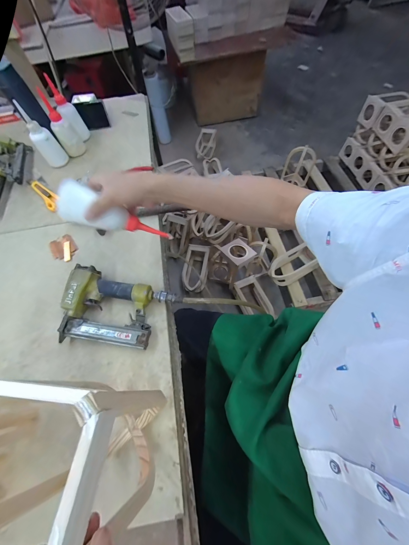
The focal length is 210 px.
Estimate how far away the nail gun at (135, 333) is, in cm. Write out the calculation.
Edges: (61, 300), (183, 301)
Actual span ≈ 24.5 cm
Span in the image = √((183 − 61)² + (301 − 300)²) = 122 px
Distance = focal length × actual span / span in the image = 210 × 24.5 / 122 = 42.2 cm
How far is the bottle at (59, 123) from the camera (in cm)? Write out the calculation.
Edges: (36, 88), (84, 153)
Actual span ≈ 23.6 cm
Span in the image = √((84 − 36)² + (153 − 88)²) = 81 px
Distance = focal length × actual span / span in the image = 210 × 23.6 / 81 = 61.2 cm
